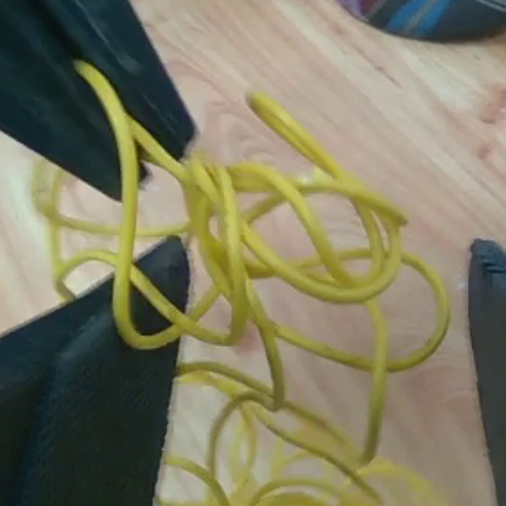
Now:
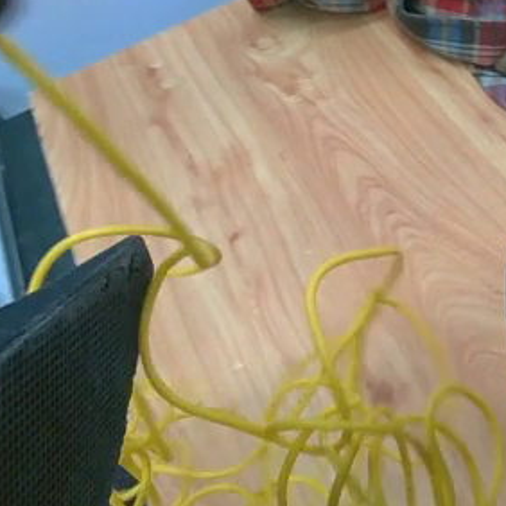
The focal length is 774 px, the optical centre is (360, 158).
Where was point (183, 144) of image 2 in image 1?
hidden
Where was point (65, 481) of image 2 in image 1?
on the gripper
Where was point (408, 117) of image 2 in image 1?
[256, 34]
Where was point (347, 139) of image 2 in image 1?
[191, 62]
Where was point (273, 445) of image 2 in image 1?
hidden
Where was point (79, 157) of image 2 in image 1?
out of view
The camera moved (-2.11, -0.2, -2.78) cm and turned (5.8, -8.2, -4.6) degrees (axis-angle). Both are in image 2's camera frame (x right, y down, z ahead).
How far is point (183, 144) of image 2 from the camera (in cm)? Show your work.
In image 1: hidden, so can't triangulate
Depth by eye ~ 49.5 cm
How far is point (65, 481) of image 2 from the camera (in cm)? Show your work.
In image 1: it moves with the camera, so can't triangulate
Depth by eye ~ 10.6 cm
